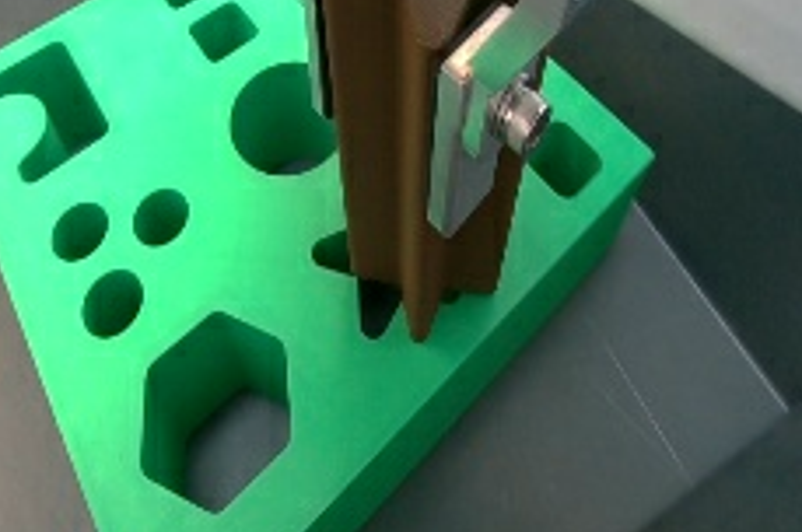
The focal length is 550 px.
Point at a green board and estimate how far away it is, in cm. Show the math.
Pixel: (152, 176)
Opposite edges: (0, 50), (432, 439)
Size in the image = sqrt((432 - 0)^2 + (439 - 50)^2) = 581 px
Actual size: about 24.5 cm
Depth = focal length * actual size / size in the image = 550 * 24.5 / 581 = 23.2 cm
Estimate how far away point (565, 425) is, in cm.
23.1
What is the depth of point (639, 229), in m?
0.274
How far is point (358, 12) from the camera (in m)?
0.127
